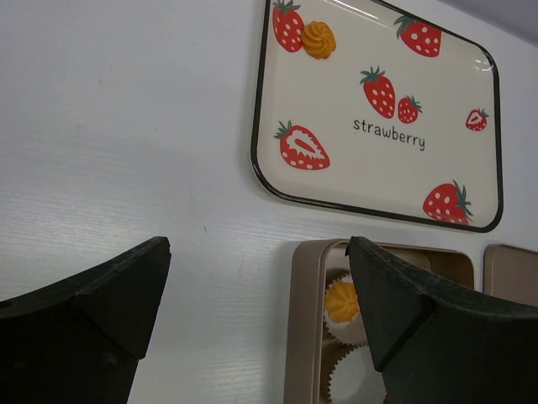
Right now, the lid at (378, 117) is thirty centimetres from the gripper tips.
